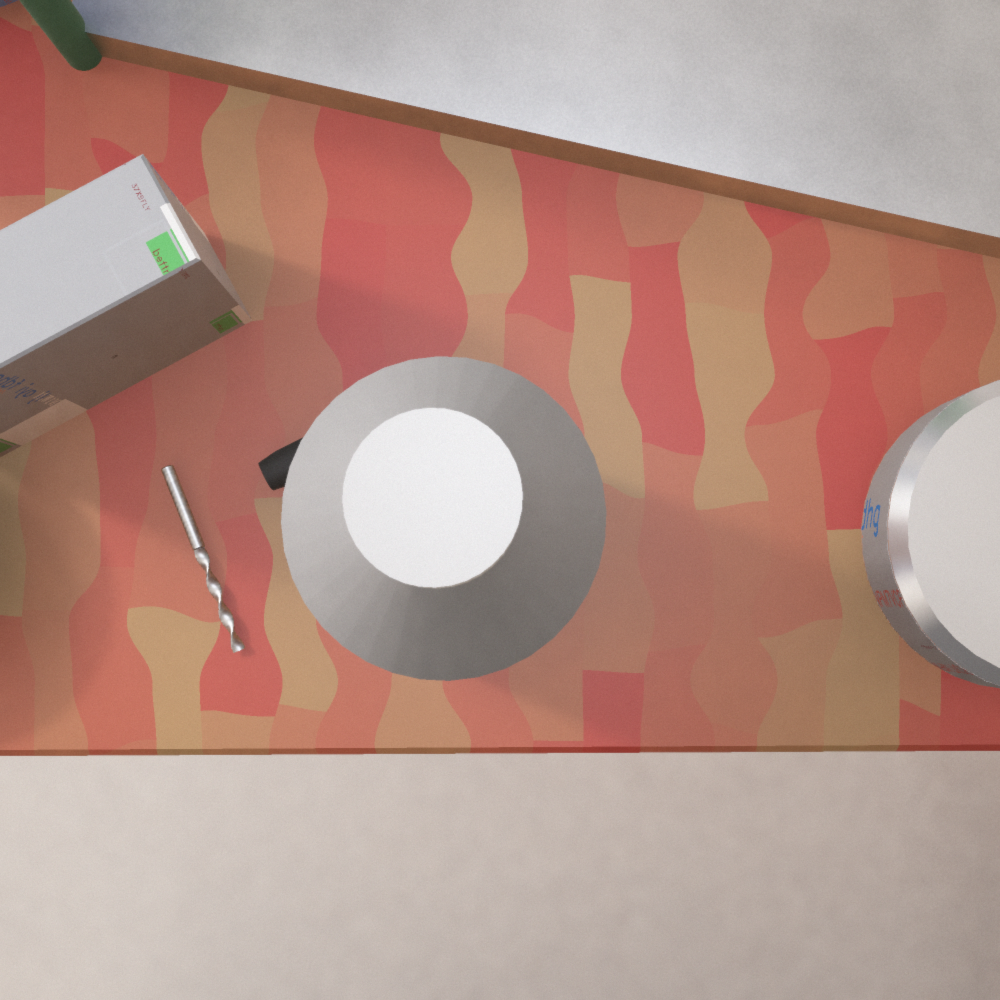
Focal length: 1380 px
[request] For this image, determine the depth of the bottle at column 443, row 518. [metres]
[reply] Estimated at 0.230m.
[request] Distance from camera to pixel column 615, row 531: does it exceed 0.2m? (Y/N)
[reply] Y
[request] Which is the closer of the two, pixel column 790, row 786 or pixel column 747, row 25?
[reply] Pixel column 747, row 25 is in front.
